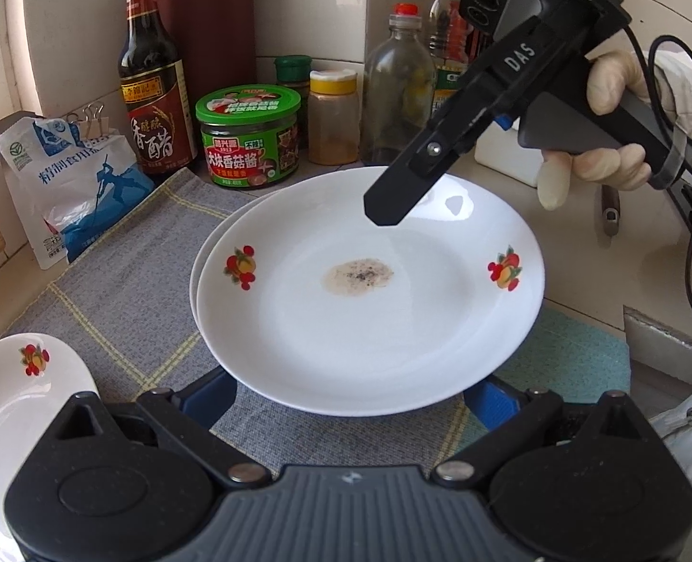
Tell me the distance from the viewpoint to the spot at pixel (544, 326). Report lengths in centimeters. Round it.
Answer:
It's 21 centimeters away.
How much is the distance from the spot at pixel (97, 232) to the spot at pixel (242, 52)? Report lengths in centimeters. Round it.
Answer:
Straight line: 25 centimeters.
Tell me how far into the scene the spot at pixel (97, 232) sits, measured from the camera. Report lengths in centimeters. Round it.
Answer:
Looks like 26 centimeters.
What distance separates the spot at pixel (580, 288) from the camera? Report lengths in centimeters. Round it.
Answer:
Around 24 centimeters.
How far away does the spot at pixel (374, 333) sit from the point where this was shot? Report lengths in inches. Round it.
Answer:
About 7 inches.
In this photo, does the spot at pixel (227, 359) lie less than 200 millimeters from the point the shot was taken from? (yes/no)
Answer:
Yes.
